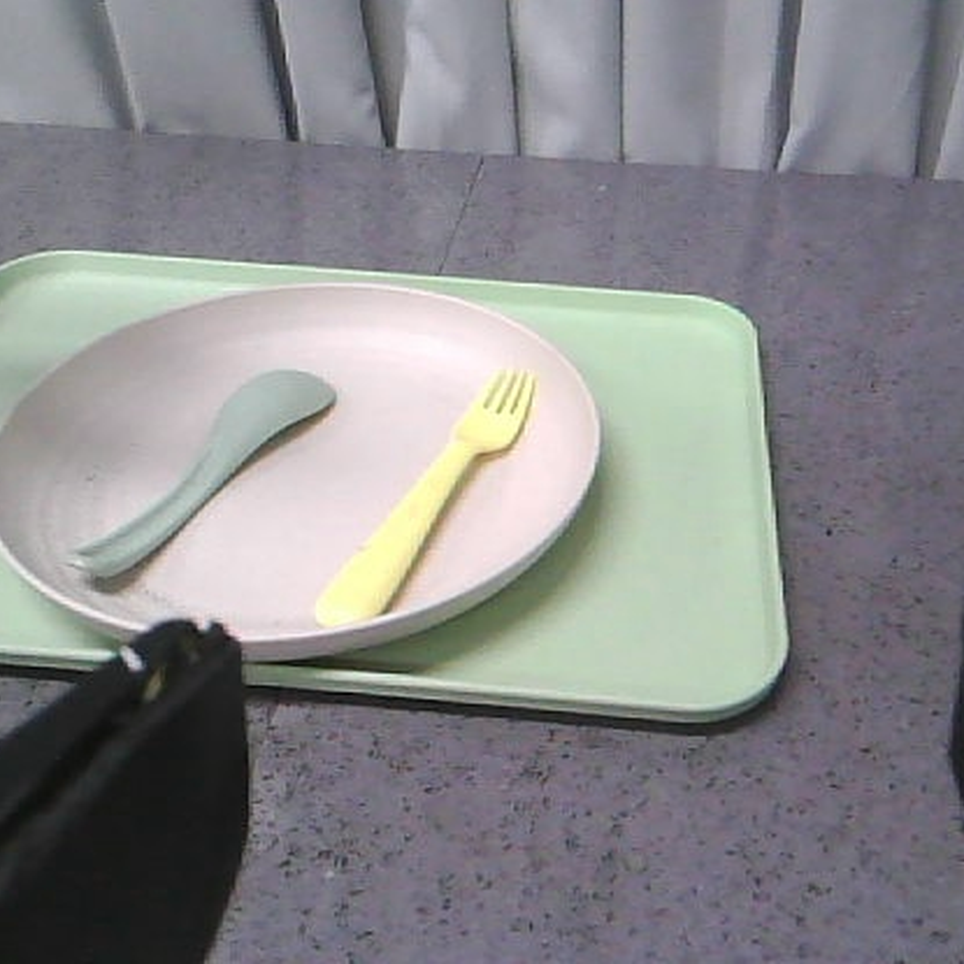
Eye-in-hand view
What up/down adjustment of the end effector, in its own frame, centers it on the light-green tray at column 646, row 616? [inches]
Down: 5.8 in.

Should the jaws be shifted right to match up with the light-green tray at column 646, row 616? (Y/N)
Y.

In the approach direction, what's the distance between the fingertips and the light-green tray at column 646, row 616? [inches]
9.8 in.

